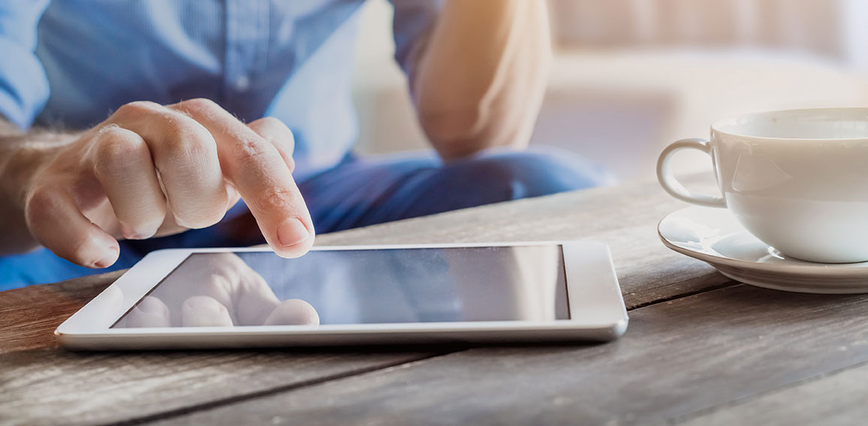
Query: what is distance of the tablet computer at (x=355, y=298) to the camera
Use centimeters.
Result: Roughly 37.0 cm.
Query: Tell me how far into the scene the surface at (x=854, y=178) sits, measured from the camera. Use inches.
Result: Roughly 14.1 in.
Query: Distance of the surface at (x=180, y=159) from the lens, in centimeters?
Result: Roughly 40.3 cm.
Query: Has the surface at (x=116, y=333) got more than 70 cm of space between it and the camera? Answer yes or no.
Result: No.
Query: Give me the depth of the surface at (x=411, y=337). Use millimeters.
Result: Roughly 338 mm.
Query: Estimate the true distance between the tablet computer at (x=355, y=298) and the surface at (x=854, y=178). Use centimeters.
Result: Roughly 17.1 cm.
